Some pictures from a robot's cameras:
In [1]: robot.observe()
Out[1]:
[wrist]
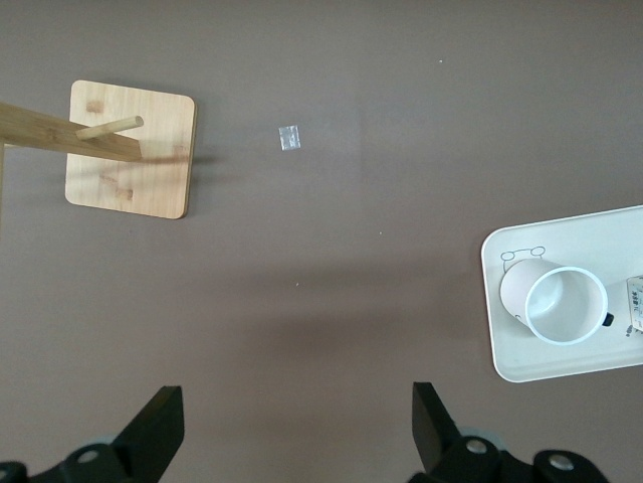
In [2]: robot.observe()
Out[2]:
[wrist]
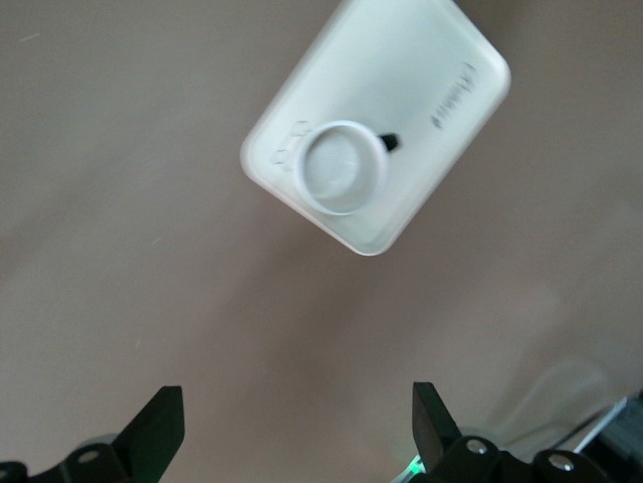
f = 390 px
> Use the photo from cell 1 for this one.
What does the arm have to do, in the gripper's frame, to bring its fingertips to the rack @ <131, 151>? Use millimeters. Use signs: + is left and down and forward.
(235, -152, 338)
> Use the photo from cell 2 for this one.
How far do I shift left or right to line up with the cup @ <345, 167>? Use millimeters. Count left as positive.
-35
